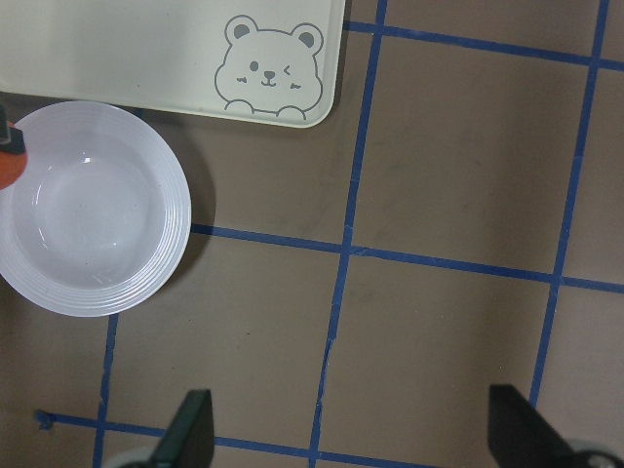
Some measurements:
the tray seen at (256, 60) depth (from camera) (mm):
483
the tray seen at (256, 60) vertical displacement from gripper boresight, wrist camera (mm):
up 205
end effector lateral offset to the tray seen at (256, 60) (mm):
left 74
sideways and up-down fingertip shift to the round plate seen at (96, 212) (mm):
left 251, then up 44
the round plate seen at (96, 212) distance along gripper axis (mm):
341
